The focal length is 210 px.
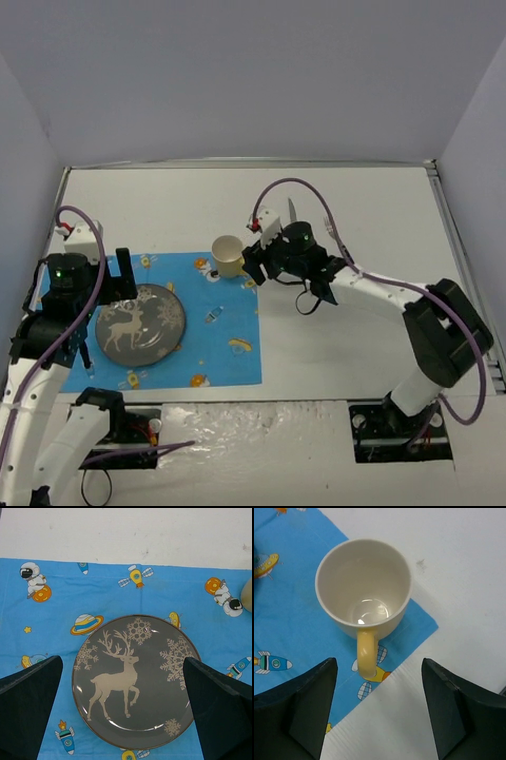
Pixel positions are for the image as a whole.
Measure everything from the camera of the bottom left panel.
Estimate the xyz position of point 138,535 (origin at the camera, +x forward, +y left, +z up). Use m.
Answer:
(0.396, -0.025, 0.190)

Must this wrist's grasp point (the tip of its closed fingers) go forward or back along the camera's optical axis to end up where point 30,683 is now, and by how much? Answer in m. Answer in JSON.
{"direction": "back", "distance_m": 0.045}

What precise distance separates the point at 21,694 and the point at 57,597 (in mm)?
297

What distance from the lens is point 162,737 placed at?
31.3 cm

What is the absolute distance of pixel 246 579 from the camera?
37.8 centimetres

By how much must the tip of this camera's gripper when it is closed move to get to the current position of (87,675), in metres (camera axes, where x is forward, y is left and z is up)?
(0.186, 0.060, -0.049)

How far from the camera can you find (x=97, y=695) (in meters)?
0.33

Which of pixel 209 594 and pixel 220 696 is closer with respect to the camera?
pixel 220 696

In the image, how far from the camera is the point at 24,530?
0.40 m

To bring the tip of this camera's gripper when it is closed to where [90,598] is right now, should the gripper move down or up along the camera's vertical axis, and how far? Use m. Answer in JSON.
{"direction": "up", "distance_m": 0.083}

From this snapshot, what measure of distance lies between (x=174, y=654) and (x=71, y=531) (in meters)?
0.30

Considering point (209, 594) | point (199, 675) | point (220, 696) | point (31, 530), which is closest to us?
point (220, 696)

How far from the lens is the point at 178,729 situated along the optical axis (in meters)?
0.31

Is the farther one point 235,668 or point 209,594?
point 209,594

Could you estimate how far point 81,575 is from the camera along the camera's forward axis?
0.38 metres

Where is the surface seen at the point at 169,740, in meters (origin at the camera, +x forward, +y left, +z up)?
(0.310, -0.068, -0.165)

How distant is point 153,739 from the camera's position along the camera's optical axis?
0.31 m

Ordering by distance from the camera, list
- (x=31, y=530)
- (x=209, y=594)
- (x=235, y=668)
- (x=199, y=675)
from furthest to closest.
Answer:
(x=31, y=530)
(x=209, y=594)
(x=235, y=668)
(x=199, y=675)

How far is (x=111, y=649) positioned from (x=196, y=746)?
21.0cm

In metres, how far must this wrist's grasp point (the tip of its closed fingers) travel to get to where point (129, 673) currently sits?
0.20

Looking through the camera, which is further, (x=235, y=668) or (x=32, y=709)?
(x=235, y=668)

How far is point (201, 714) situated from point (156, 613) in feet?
0.88

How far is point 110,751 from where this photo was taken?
0.32m

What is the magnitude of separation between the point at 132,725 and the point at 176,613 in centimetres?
20.2

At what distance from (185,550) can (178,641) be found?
180mm

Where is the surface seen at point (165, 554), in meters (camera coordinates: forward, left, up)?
(0.388, -0.074, 0.149)

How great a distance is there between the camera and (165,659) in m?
0.34
